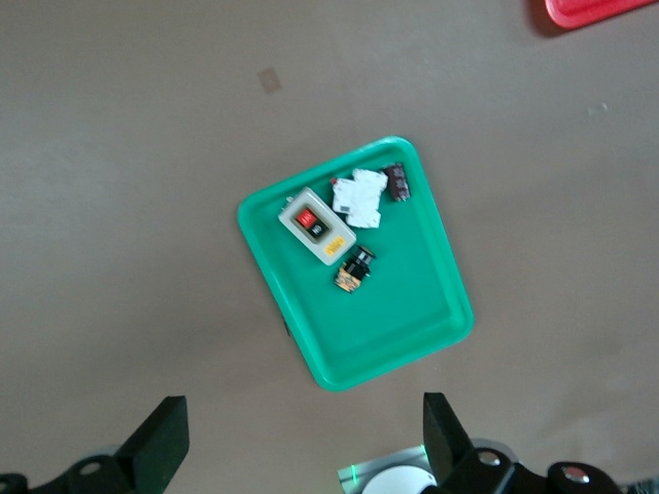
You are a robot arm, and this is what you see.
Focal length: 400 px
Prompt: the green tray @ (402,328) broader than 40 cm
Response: No

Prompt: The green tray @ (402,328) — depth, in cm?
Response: 63.3 cm

